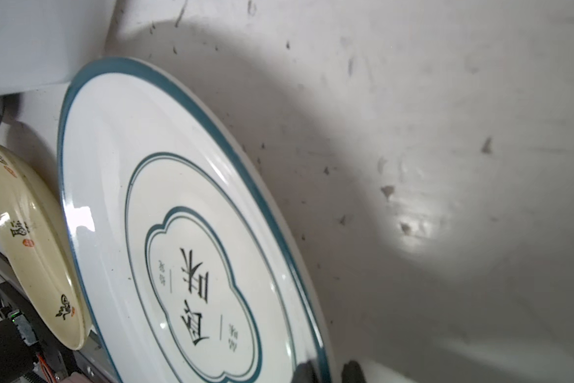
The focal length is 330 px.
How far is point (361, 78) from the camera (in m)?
0.077
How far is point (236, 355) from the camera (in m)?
0.136
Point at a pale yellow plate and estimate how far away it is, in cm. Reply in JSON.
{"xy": [20, 239], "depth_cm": 28.1}
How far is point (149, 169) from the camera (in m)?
0.131
